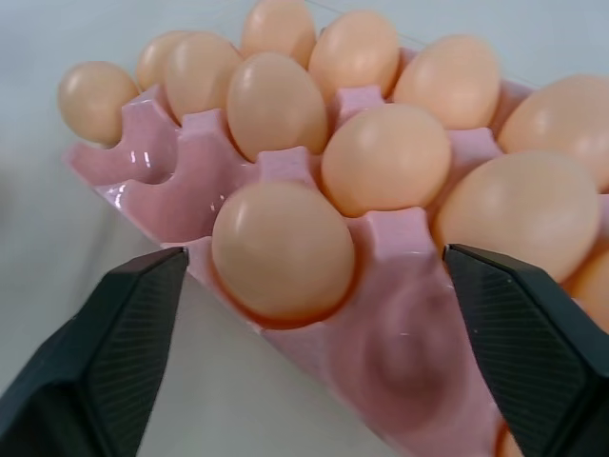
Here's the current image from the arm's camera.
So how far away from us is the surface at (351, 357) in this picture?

It's about 103 mm away.

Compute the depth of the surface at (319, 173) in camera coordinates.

130 mm from the camera.

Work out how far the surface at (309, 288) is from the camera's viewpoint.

Approximately 101 mm.

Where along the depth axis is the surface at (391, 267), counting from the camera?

Maybe 105 mm.

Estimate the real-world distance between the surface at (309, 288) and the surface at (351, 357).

Roughly 23 mm.

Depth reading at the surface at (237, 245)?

The camera is 101 mm from the surface at (237, 245).

